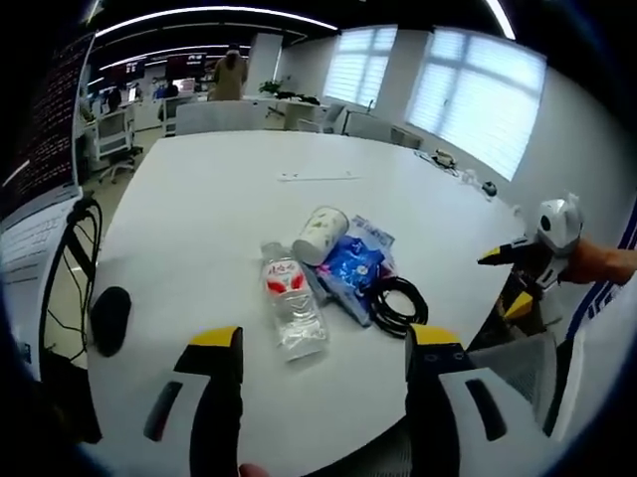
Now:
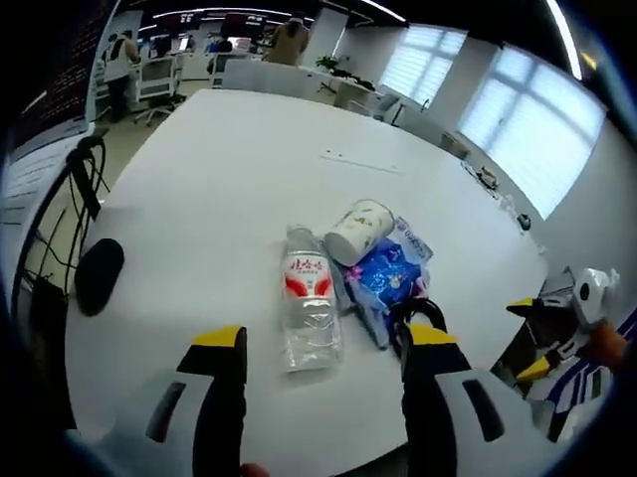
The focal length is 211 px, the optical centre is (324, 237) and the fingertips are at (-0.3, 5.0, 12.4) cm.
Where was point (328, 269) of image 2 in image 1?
[300, 269]
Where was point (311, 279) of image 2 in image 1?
[287, 278]
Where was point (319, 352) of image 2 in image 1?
[309, 337]
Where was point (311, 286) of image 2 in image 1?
[287, 283]
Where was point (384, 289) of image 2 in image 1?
[353, 276]
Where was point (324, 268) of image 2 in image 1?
[296, 268]
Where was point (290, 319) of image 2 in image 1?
[280, 318]
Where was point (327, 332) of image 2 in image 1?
[313, 320]
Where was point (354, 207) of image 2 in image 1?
[312, 215]
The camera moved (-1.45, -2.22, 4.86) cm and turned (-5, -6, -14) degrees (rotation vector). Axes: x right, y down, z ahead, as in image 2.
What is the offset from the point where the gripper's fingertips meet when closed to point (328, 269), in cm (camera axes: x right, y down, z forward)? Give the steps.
Same point in image 1: (300, 269)
Lens distortion: small
With the camera's turn undone = (300, 269) rotated by (5, 6, 14) degrees = (317, 246)
Parallax in y = 246 - 269 = -23 px
Pixels from centre = 246 - 237 = 9 px
Depth = (focal length * move down - pixels from centre * move ahead) / parallax = (211 * (-2.22) - 9 * 4.86) / (-23) = (-468.42 - 43.74) / (-23) = -512.16 / (-23) = 22.3 cm
Right of the camera = (x - centre x) * depth / focal length = (328 - 324) * 22.3 / 211 = 0.4 cm
Down from the camera = (y - centre y) * depth / focal length = (269 - 237) * 22.3 / 211 = 3.4 cm
Offset = (right, down, depth) - fingertips = (0.4, 3.4, 22.3) - (-0.3, 5.0, 12.4) = (0.7, -1.6, 9.9) cm
Is that point where the fingertips would close? no
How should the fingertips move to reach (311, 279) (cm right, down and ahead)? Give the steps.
Same point in image 1: (287, 278)
Lens distortion: small
With the camera's turn undone = (287, 278) rotated by (5, 6, 14) degrees = (303, 252)
Parallax in y = 252 - 279 = -27 px
Pixels from centre = 252 - 237 = 15 px
Depth = (focal length * move down - pixels from centre * move ahead) / parallax = (211 * (-2.22) - 15 * 4.86) / (-27) = (-468.42 - 72.9) / (-27) = -541.32 / (-27) = 20.0 cm
Right of the camera = (x - centre x) * depth / focal length = (311 - 324) * 20.0 / 211 = -1.2 cm
Down from the camera = (y - centre y) * depth / focal length = (279 - 237) * 20.0 / 211 = 4.0 cm
Offset = (right, down, depth) - fingertips = (-1.2, 4.0, 20.0) - (-0.3, 5.0, 12.4) = (-0.9, -1.0, 7.6) cm
Is that point where the fingertips would close? no
